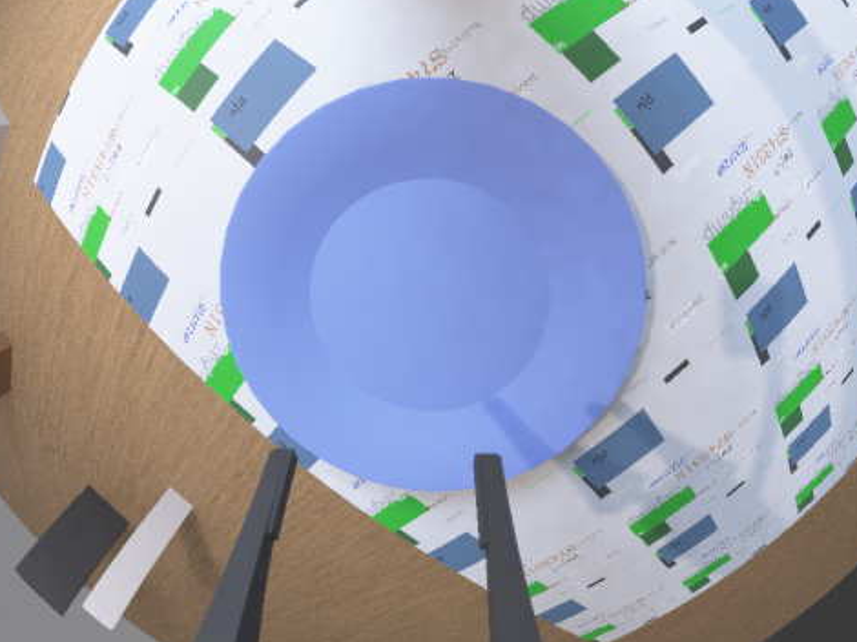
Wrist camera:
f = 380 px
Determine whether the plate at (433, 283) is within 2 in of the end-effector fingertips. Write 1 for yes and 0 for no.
0

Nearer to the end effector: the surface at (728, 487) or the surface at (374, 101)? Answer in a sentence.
The surface at (374, 101) sits closer.

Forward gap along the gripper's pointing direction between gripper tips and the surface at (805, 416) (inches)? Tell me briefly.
Looks like 2.6 in.

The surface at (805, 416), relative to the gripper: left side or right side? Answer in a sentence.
For the surface at (805, 416), it's right.

